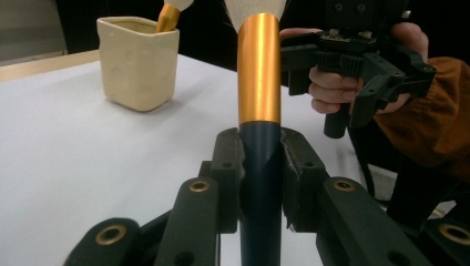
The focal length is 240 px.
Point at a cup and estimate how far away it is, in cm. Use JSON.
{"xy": [138, 51], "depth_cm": 28.8}
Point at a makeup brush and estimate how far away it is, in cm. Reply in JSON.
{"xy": [163, 24], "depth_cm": 32.0}
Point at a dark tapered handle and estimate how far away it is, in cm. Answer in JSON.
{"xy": [337, 120], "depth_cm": 25.5}
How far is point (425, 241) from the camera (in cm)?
4.9
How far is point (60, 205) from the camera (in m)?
0.195
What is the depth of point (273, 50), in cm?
8.7
